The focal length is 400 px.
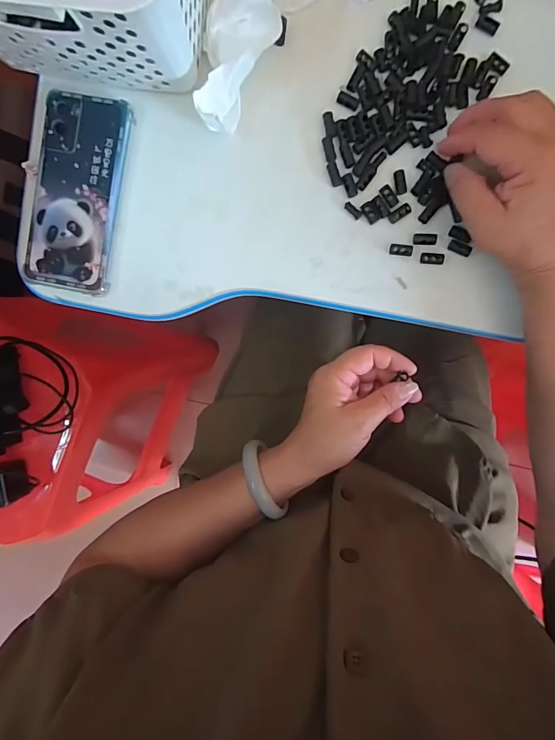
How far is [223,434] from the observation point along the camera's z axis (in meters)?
0.449

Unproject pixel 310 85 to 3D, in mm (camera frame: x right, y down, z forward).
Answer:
(28, -239, 332)

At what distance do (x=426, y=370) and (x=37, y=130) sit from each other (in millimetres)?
439

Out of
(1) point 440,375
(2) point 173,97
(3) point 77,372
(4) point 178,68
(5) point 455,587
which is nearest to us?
(5) point 455,587

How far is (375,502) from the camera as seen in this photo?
1.163 ft

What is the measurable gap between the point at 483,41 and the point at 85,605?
524 mm

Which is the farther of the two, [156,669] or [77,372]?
[77,372]

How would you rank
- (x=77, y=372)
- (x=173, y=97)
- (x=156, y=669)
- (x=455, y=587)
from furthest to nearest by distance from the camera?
(x=77, y=372) → (x=173, y=97) → (x=455, y=587) → (x=156, y=669)

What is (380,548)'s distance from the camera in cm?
30.2

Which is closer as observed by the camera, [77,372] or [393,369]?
[393,369]

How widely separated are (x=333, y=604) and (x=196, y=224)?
0.315m

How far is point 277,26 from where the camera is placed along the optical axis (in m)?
0.310

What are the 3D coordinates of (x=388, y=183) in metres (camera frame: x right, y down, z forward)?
(0.093, -0.155, 0.330)

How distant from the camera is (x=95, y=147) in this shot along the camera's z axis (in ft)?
1.118

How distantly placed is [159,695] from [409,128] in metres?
0.429

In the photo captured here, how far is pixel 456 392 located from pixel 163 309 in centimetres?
32.4

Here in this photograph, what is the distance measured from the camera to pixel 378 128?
12.87 inches

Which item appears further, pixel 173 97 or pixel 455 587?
pixel 173 97

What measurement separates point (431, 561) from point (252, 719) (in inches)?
6.57

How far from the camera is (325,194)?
33.6 cm

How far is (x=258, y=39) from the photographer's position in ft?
1.033

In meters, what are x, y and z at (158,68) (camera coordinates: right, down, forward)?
(-0.092, -0.232, 0.305)

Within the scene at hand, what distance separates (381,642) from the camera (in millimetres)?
236
